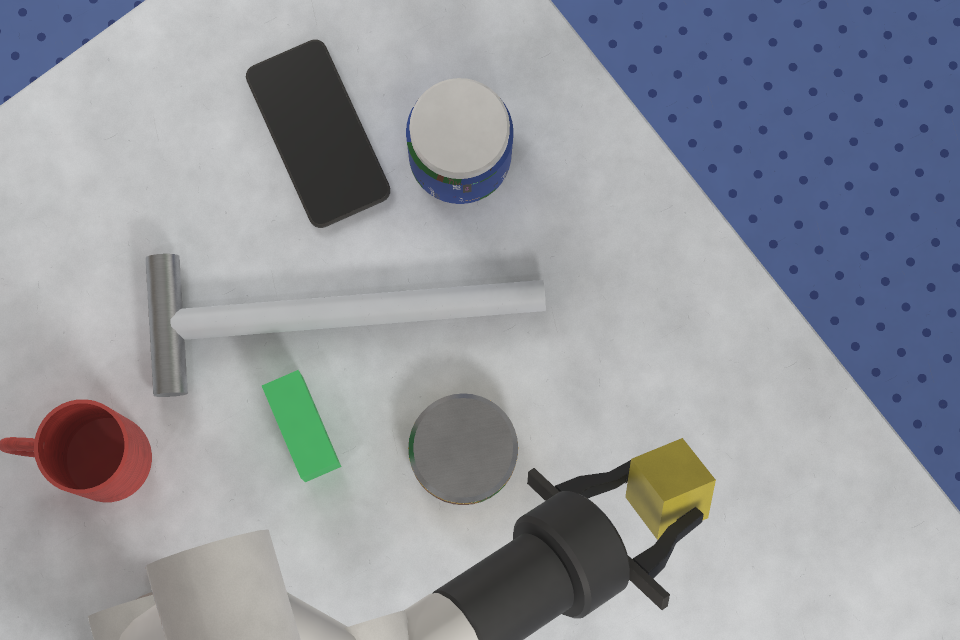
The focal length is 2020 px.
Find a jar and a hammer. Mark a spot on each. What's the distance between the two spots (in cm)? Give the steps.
Jar: pixel (459, 141), depth ≈ 153.2 cm
Hammer: pixel (304, 314), depth ≈ 158.3 cm
Difference across the image ≈ 17.9 cm
Depth difference = 158.3 − 153.2 = 5.1 cm
Straight-line distance = √(difference across the image² + depth difference²) = √(17.9² + 5.1²) = 18.6 cm
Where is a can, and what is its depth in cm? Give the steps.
Position in the image: (463, 449)
Edge pixels: (424, 488), (502, 410)
Size in pixels = √((502 − 424)² + (488 − 410)²) = 110 px
True size ≈ 8.5 cm
Distance = focal length × true size ÷ size in pixels = 2020 × 8.5 ÷ 110 = 156.1 cm
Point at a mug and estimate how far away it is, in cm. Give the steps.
Position in the image: (88, 451)
Edge pixels: (57, 486), (105, 405)
Size in pixels = √((105 − 57)² + (486 − 405)²) = 94 px
True size ≈ 7.2 cm
Distance = focal length × true size ÷ size in pixels = 2020 × 7.2 ÷ 94 = 154.7 cm
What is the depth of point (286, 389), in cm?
155.3
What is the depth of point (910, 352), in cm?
242.9
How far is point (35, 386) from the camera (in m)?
1.599
